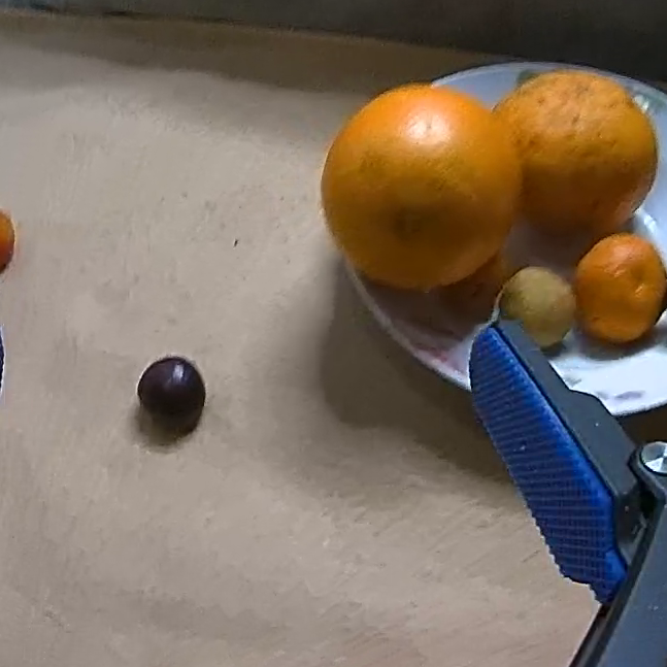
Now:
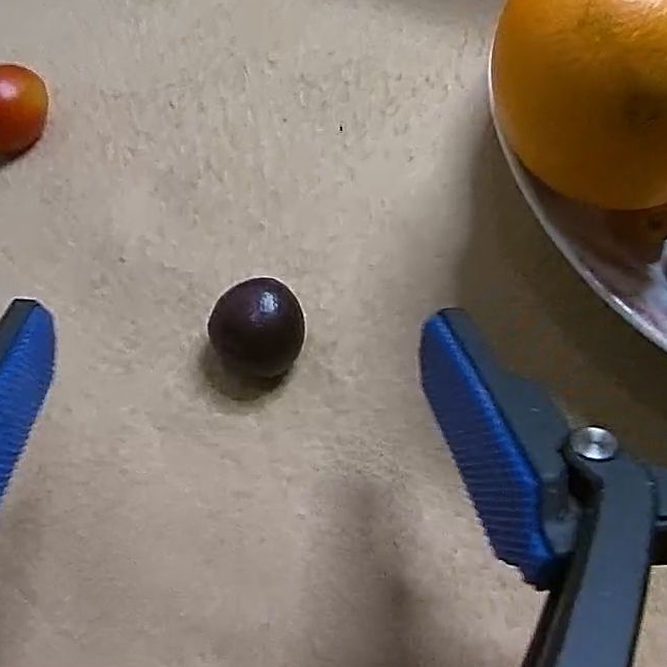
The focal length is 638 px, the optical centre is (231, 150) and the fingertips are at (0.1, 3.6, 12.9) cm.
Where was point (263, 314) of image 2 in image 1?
[174, 381]
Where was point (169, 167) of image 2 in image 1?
[108, 280]
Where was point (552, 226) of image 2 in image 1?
[376, 306]
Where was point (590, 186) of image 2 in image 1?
[394, 276]
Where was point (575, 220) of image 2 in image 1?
[396, 299]
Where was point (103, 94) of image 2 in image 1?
[56, 226]
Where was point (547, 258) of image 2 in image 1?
[378, 328]
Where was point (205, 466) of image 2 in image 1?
[137, 490]
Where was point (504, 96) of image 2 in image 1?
[327, 217]
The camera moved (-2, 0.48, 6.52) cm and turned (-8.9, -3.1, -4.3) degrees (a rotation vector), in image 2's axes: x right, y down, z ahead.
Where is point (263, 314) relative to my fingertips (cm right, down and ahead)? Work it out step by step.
In image 1: (174, 381)
Lens distortion: too large to triangulate
Depth by eye ≈ 14.5 cm
Right of the camera = (x − centre x) × depth / focal length = (263 − 231) × 14.5 / 638 = 0.7 cm
Down from the camera = (y − centre y) × depth / focal length = (314 − 150) × 14.5 / 638 = 3.7 cm
Offset = (right, down, depth) − fingertips = (0.7, 3.7, 14.5) − (0.1, 3.6, 12.9) = (0.6, 0.1, 1.6) cm
Between the fingers? maybe
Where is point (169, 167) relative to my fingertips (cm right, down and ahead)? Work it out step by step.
In image 1: (108, 280)
Lens distortion: too large to triangulate
Depth by eye ≈ 20.3 cm
Right of the camera = (x − centre x) × depth / focal length = (169 − 231) × 20.3 / 638 = -2.0 cm
Down from the camera = (y − centre y) × depth / focal length = (167 − 150) × 20.3 / 638 = 0.5 cm
Offset = (right, down, depth) − fingertips = (-2.0, 0.5, 20.3) − (0.1, 3.6, 12.9) = (-2.1, -3.1, 7.4) cm
Between the fingers? no
